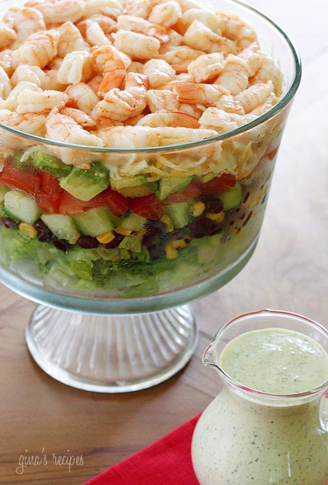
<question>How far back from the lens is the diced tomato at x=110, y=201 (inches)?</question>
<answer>Approx. 22.7 in</answer>
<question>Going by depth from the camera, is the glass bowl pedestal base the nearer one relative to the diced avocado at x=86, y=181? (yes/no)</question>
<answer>No</answer>
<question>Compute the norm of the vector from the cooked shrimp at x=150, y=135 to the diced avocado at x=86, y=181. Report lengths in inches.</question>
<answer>Approx. 1.7 in</answer>
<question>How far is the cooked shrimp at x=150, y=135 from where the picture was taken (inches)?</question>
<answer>Approx. 22.6 in</answer>
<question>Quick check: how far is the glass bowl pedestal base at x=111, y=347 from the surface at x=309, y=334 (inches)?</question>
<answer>Approx. 7.1 in</answer>
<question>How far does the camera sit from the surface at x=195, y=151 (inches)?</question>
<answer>Approx. 22.2 in</answer>
